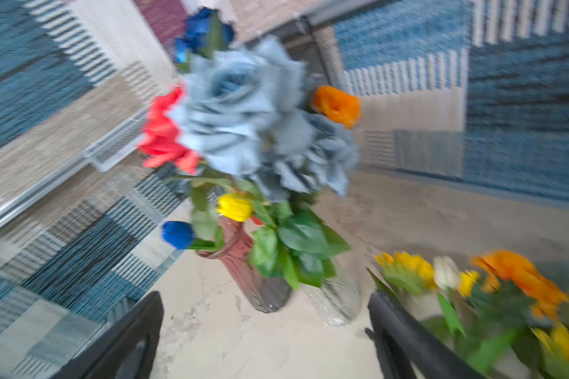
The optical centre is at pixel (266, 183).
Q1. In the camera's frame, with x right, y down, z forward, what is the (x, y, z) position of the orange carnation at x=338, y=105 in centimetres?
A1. (8.3, -8.2, 25.3)

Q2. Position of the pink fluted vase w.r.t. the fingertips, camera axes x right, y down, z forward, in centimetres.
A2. (0.0, 15.4, 33.8)

